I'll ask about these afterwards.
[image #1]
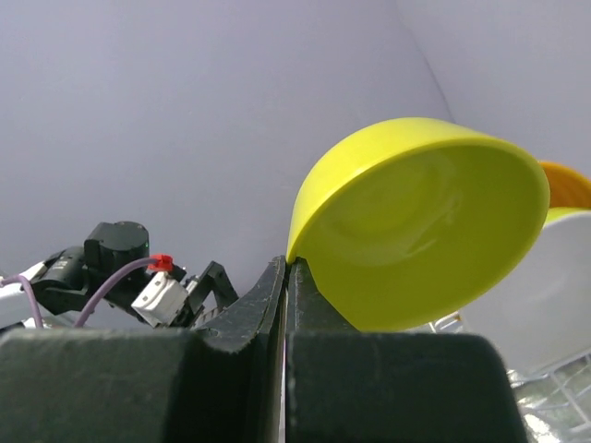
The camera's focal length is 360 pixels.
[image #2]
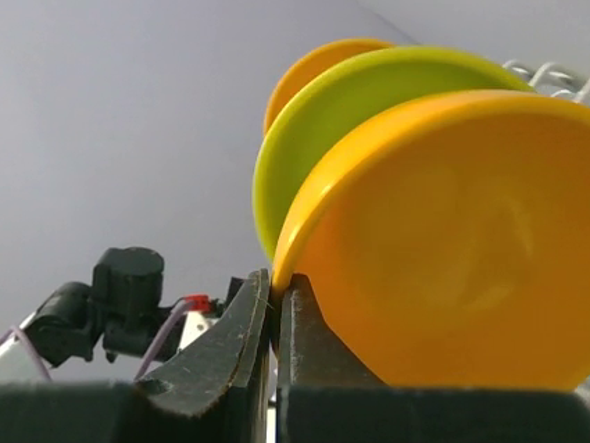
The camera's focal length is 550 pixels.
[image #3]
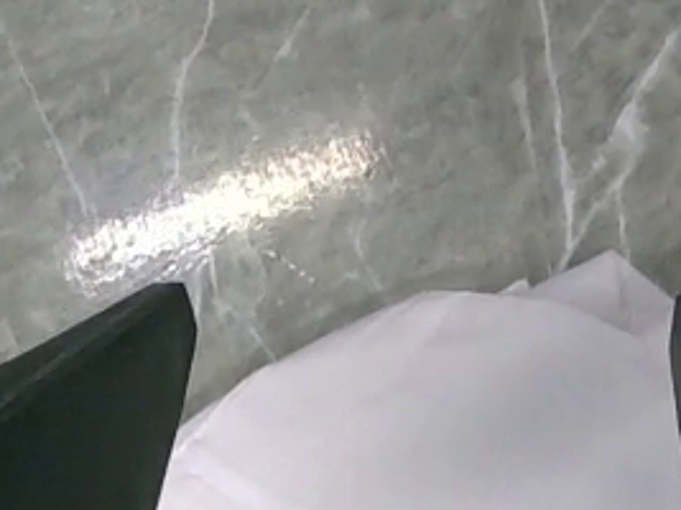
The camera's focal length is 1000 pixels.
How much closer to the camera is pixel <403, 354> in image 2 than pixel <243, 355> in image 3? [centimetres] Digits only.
20
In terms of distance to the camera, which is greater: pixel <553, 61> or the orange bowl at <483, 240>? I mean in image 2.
pixel <553, 61>
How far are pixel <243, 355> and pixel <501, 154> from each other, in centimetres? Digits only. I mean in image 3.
12
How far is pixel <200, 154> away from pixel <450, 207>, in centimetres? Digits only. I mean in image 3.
9
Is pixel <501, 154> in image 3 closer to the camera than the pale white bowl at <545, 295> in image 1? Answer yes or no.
no
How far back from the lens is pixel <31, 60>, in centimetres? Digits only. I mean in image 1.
63
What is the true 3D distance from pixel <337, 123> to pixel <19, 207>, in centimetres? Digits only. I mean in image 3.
12
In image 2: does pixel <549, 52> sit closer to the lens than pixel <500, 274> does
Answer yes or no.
no
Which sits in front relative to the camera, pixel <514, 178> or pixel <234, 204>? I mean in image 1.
pixel <514, 178>
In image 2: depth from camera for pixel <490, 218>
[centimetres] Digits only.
17
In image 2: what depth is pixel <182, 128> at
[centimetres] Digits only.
90
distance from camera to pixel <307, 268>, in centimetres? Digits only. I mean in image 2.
17
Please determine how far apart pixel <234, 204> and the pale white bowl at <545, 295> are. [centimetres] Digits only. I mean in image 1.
67
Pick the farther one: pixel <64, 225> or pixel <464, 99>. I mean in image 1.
pixel <64, 225>
